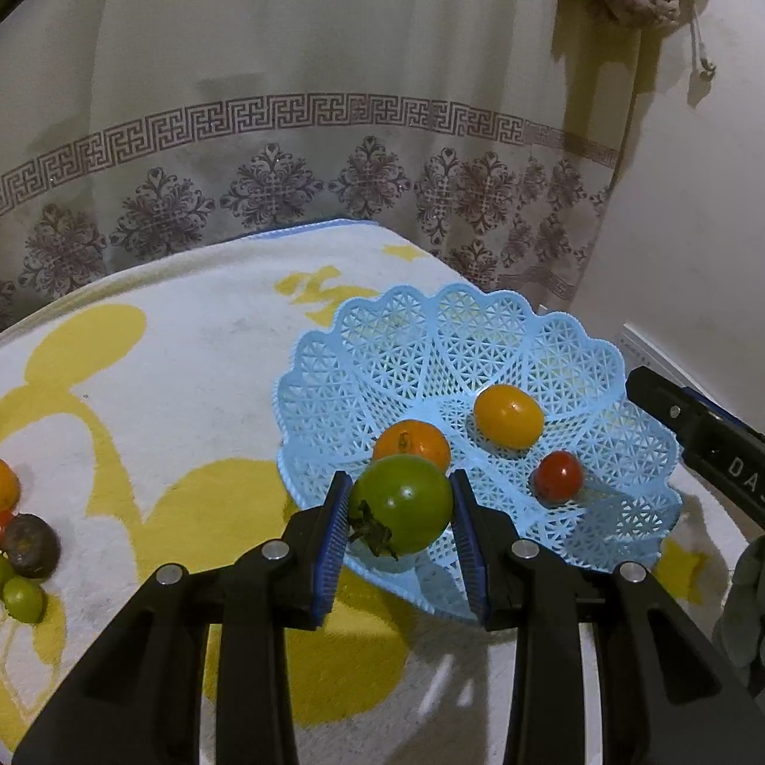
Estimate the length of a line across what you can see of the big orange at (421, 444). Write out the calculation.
True size ~ 3.5 cm
Opposite edges: (379, 437), (449, 449)
Apparent size = sqrt((449 - 379)**2 + (449 - 437)**2) = 71 px
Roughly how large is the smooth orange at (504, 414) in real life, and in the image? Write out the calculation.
True size ~ 4.3 cm
Opposite edges: (477, 397), (540, 436)
Apparent size = sqrt((540 - 477)**2 + (436 - 397)**2) = 74 px
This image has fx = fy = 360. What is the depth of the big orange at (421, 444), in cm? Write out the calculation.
Depth = focal length * true size / apparent size = 360 * 3.5 / 71 = 17.7 cm
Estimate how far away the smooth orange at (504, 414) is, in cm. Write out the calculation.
Depth = focal length * true size / apparent size = 360 * 4.3 / 74 = 20.9 cm
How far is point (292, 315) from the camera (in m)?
0.281
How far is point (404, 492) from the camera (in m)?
0.101
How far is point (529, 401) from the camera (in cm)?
19.8
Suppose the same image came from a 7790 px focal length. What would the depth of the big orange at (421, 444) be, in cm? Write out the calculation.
Depth = focal length * true size / apparent size = 7790 * 3.5 / 71 = 384.0 cm
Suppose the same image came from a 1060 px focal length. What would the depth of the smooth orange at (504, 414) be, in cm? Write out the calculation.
Depth = focal length * true size / apparent size = 1060 * 4.3 / 74 = 61.6 cm
